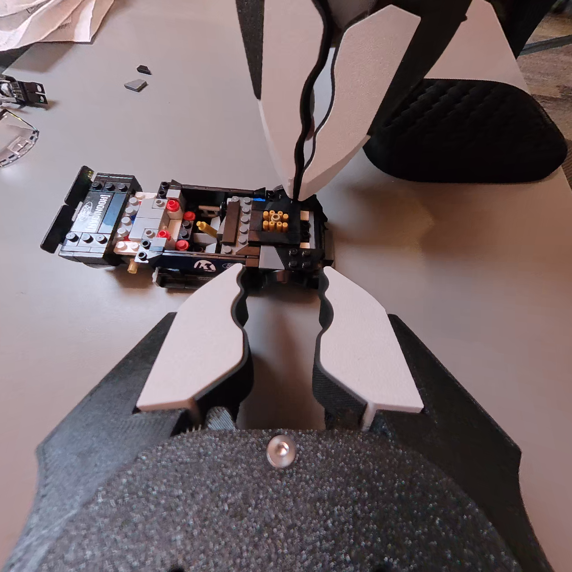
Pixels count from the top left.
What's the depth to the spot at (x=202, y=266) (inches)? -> 5.7in
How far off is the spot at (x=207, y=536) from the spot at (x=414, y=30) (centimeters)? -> 16.3cm
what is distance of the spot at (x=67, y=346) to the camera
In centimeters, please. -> 14.4cm
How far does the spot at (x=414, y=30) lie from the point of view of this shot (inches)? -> 3.7in
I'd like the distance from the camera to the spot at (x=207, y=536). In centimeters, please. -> 3.9cm
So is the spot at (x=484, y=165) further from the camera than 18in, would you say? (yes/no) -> No
